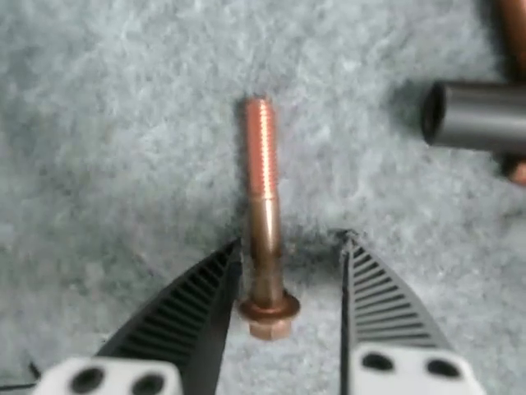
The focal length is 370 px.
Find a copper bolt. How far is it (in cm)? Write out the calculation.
Position in the image: (269, 309)
Edges: (268, 339), (274, 125)
Apparent size = √((274 - 268)² + (339 - 125)²) = 214 px
Physical size ≈ 6.8 cm
Depth = focal length × physical size / apparent size = 370 × 6.8 / 214 = 11.8 cm
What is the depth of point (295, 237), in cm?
12.5
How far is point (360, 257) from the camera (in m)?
0.109
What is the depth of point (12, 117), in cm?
13.5
